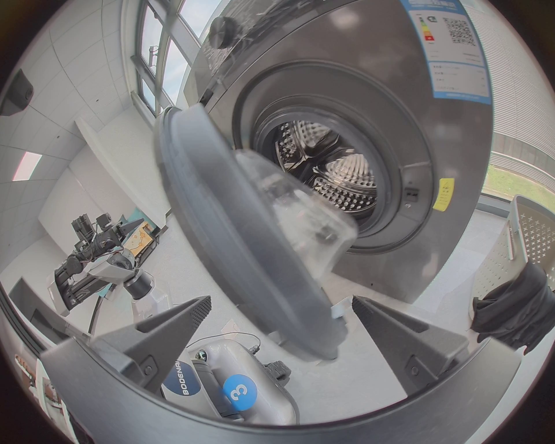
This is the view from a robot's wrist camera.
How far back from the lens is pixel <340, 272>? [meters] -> 0.545
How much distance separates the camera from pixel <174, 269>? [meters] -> 1.287
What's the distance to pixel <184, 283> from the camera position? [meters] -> 1.062
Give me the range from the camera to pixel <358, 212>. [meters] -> 0.358
